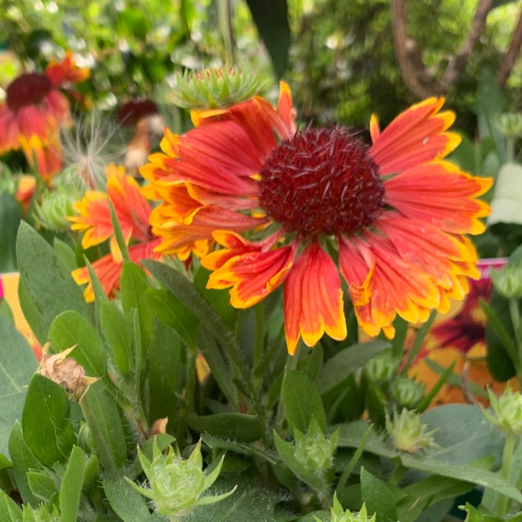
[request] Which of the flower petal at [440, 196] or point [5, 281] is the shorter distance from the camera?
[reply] the flower petal at [440, 196]
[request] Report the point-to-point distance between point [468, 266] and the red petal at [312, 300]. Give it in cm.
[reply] 3.4 centimetres
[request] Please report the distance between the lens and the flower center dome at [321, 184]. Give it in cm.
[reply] 21.0 centimetres
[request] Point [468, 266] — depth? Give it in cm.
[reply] 19.7 centimetres
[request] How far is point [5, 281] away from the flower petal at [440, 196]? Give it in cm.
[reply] 11.5 centimetres
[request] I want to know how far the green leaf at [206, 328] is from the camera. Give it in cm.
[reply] 20.6 centimetres
